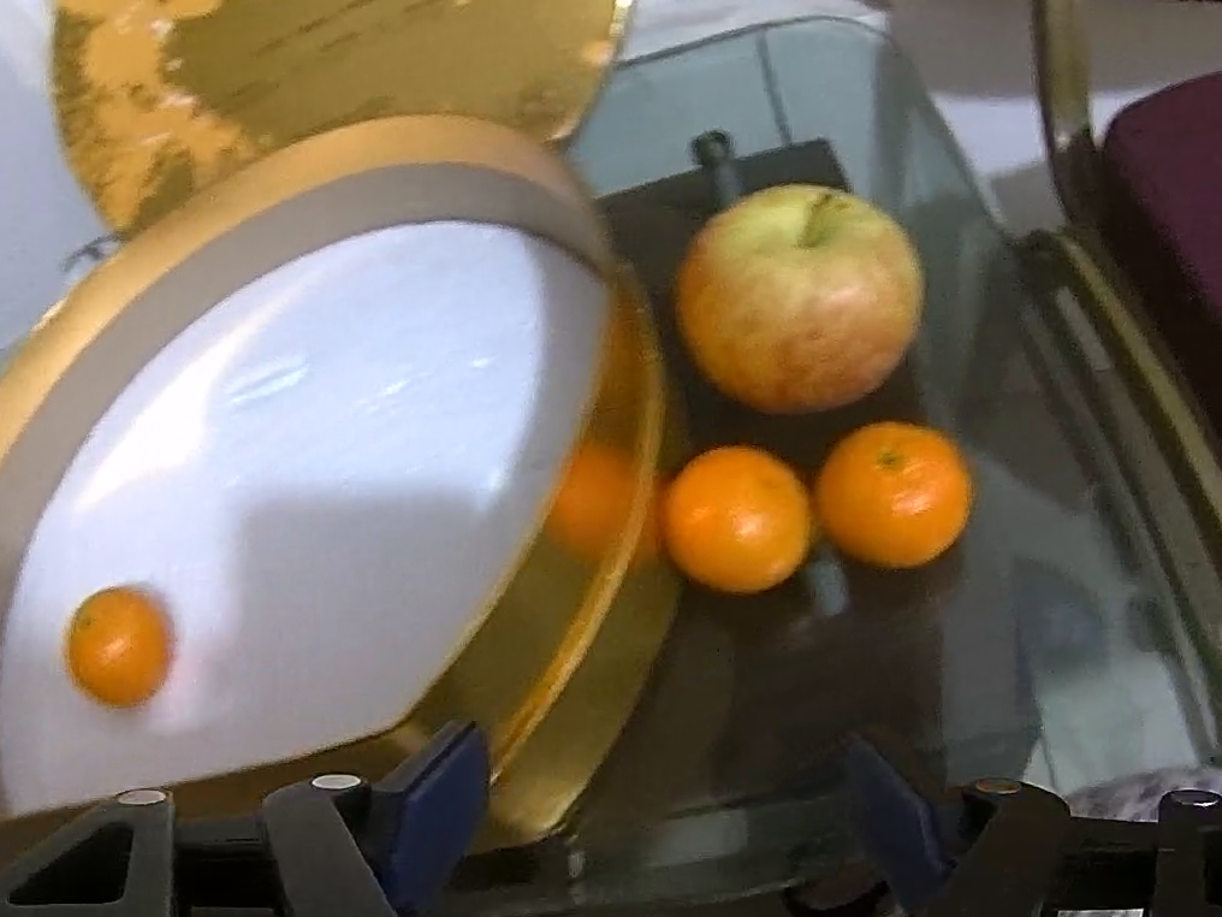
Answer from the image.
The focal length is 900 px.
Which way should the wrist camera pan, left or right, to push the apple out of the image soonest?
=> left
In normalised coordinates running from -1 at the left edge to +1 at the right edge, is the apple's horizontal coordinate negative or positive?
=> positive
